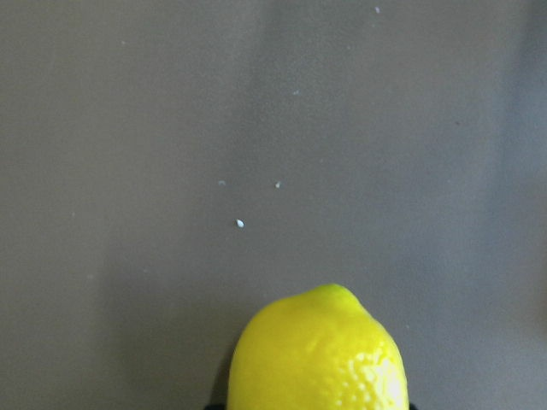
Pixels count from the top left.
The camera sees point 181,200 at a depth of 6.7 in.
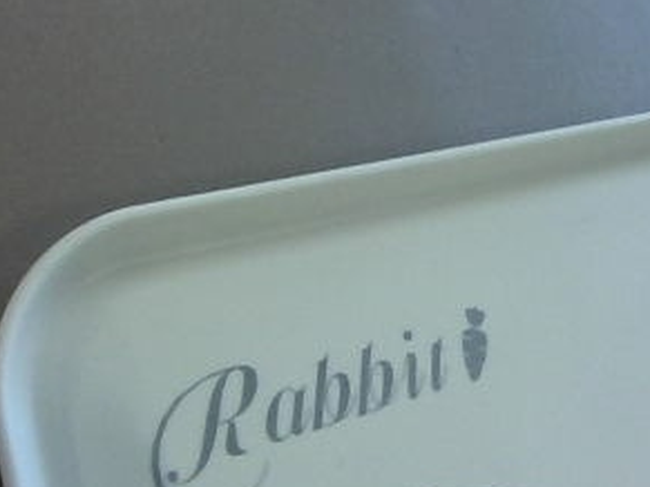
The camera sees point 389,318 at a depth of 9.4 in.
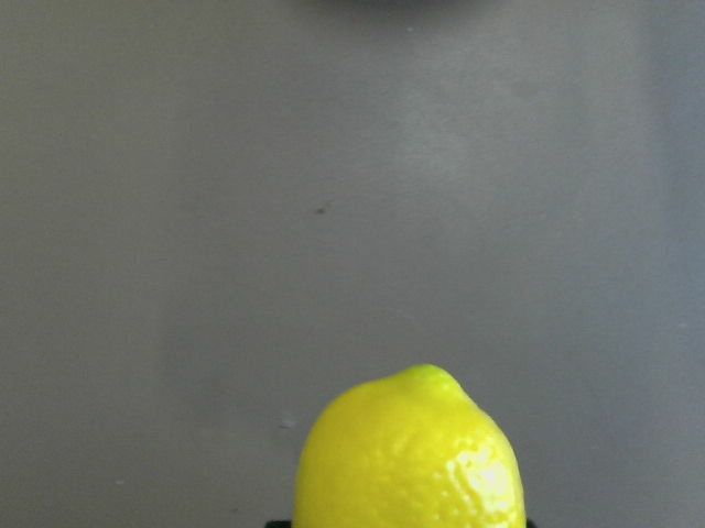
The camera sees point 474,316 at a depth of 8.8 in.
